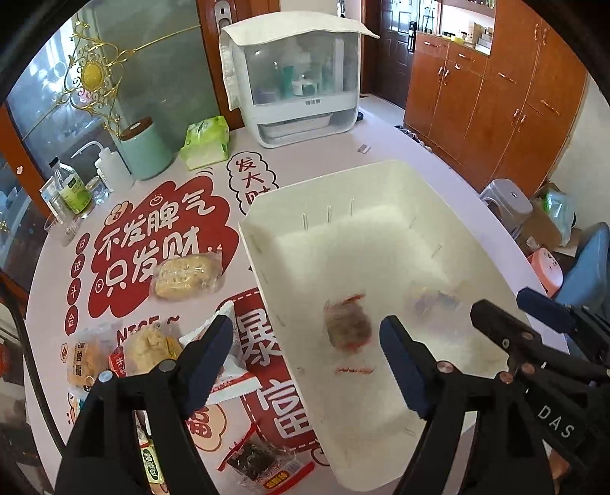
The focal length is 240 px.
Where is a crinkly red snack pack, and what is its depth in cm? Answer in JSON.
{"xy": [347, 324], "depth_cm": 26.3}
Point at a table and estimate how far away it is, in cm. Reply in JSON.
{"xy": [436, 162], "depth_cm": 43.0}
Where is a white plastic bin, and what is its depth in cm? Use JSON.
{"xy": [267, 244], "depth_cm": 31.6}
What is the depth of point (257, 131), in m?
0.419
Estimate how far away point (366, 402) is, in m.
0.214
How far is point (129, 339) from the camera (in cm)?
22.2
